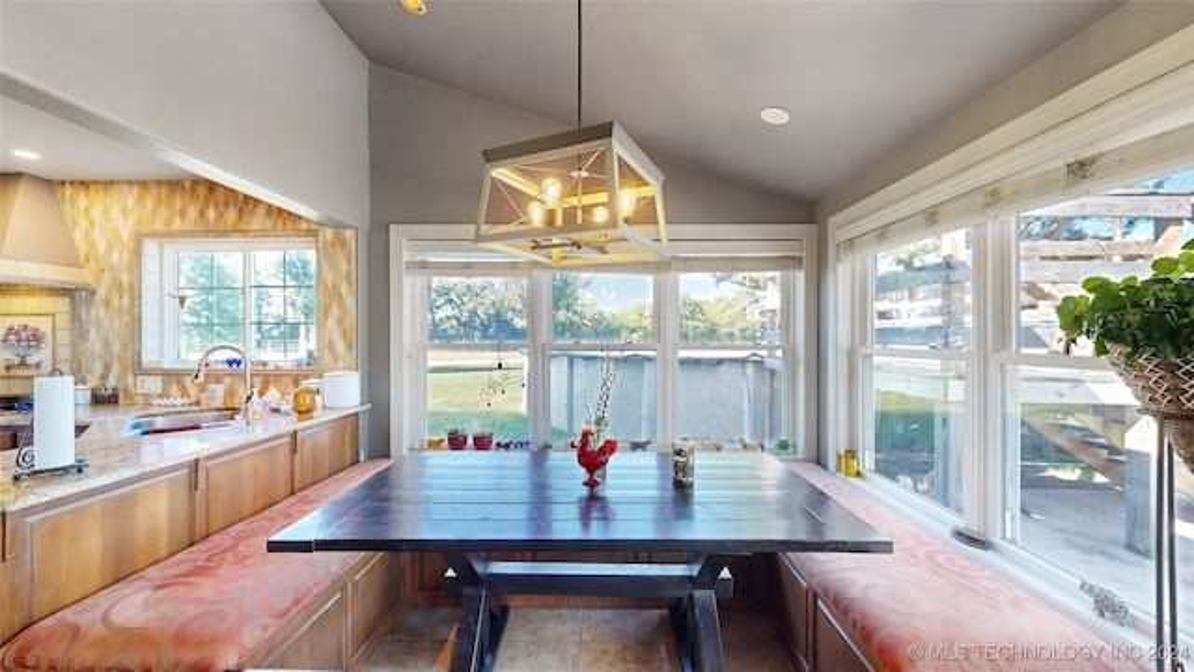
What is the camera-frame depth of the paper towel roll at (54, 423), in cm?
168.7
